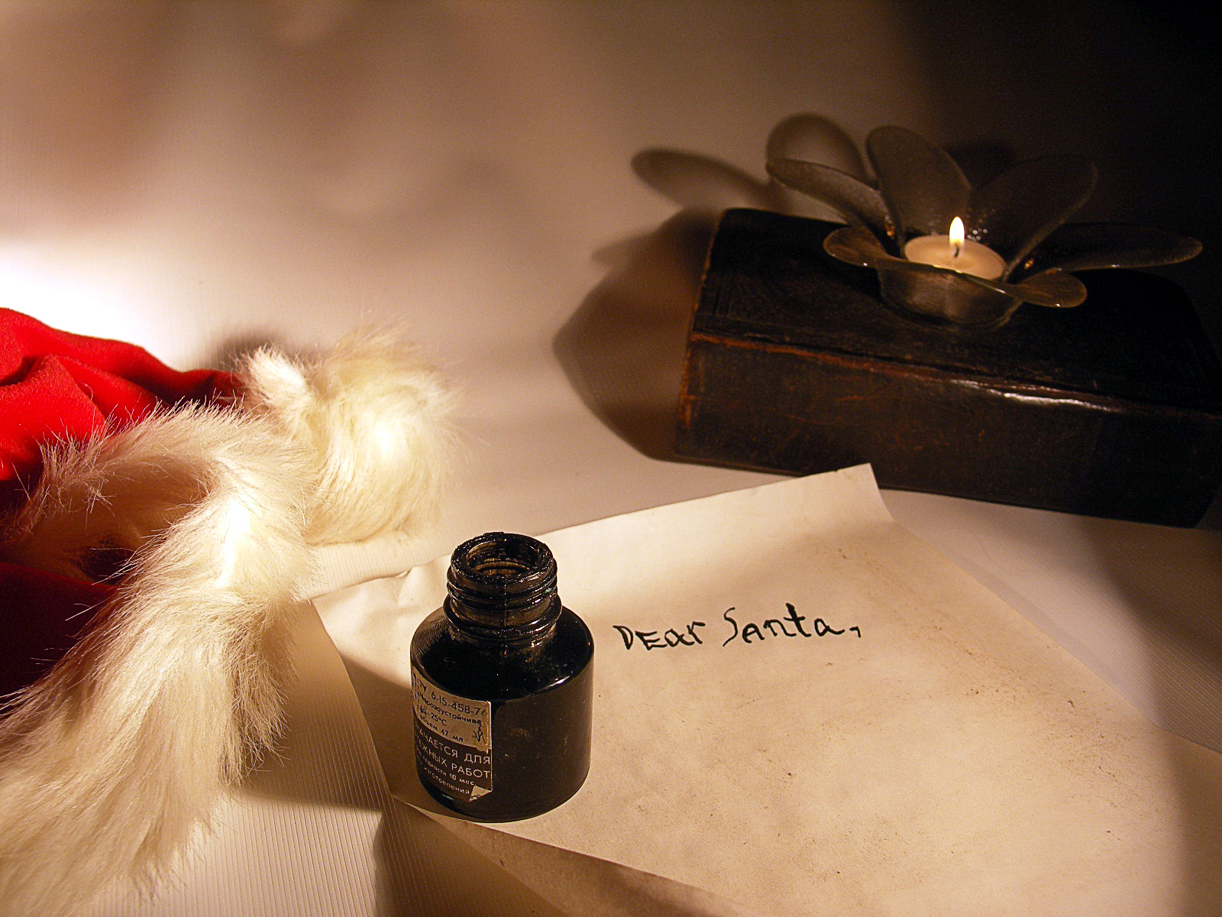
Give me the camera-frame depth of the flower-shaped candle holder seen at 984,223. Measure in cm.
60.5 cm
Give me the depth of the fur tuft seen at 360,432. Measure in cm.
49.7 cm
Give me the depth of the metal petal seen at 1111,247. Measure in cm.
57.0 cm
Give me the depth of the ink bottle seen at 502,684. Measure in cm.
39.9 cm
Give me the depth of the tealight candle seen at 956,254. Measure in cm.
56.1 cm
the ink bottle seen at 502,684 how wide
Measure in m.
0.048 m
